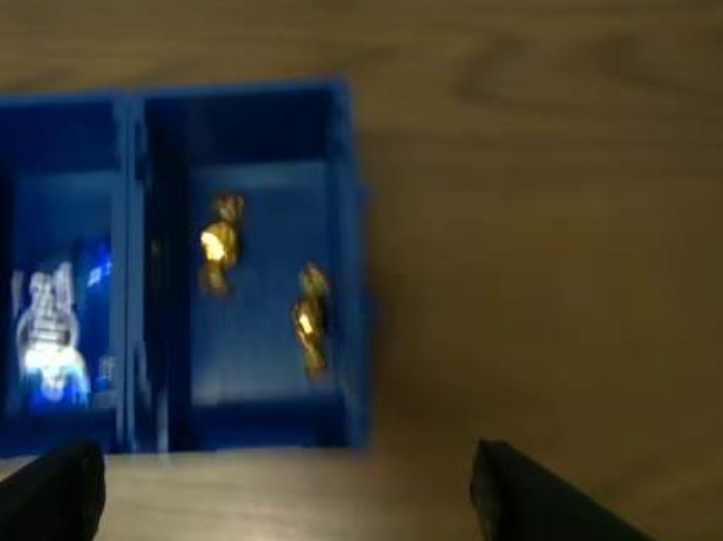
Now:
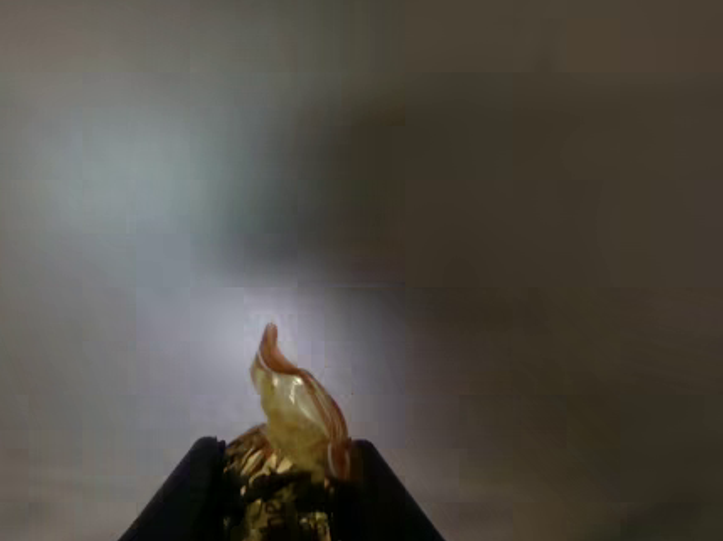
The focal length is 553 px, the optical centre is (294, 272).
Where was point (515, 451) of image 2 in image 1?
out of view
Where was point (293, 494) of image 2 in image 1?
moved
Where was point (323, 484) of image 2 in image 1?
on the gripper
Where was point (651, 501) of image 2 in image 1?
out of view
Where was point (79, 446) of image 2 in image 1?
out of view
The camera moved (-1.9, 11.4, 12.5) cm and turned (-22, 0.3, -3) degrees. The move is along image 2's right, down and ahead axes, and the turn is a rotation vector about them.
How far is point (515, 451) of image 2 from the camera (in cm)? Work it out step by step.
In image 1: out of view, so can't triangulate
Estimated depth: about 22.5 cm
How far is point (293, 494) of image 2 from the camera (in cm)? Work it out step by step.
In image 1: it moved, so can't triangulate
Estimated depth: about 8.4 cm
